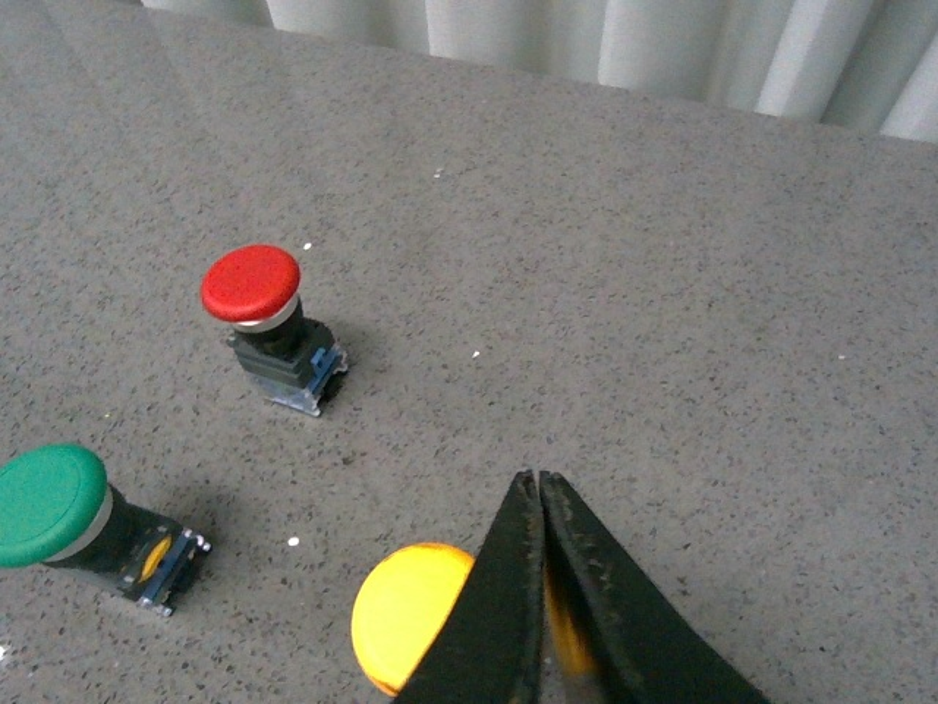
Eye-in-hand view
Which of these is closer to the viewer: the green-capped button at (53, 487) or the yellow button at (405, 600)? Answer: The yellow button
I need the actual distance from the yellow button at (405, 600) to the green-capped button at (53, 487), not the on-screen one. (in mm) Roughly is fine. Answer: Roughly 116 millimeters
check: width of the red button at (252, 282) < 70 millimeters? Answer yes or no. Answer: Yes
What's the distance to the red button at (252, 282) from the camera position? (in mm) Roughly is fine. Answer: Roughly 225 millimeters
